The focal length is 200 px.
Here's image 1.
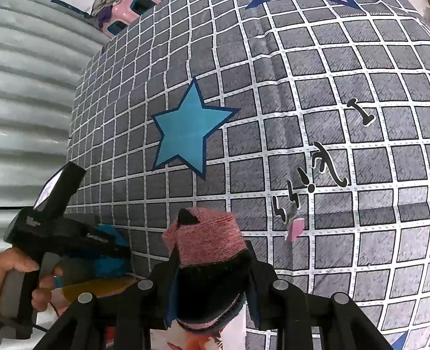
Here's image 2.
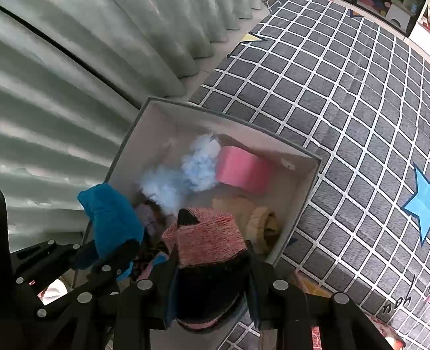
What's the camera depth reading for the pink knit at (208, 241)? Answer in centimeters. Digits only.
9.3

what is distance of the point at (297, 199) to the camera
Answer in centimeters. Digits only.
21.1

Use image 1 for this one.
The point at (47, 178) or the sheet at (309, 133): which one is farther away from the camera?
point at (47, 178)

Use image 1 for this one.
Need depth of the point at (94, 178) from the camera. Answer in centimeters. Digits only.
35.2

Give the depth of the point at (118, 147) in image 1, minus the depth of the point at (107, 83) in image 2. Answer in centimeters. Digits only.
-30.8

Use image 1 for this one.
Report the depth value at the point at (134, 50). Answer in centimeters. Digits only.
33.9

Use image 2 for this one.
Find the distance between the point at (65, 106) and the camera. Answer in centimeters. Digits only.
52.1

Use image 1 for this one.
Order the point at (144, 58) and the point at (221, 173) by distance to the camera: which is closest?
point at (221, 173)

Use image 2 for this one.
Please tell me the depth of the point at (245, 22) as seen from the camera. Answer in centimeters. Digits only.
100.2

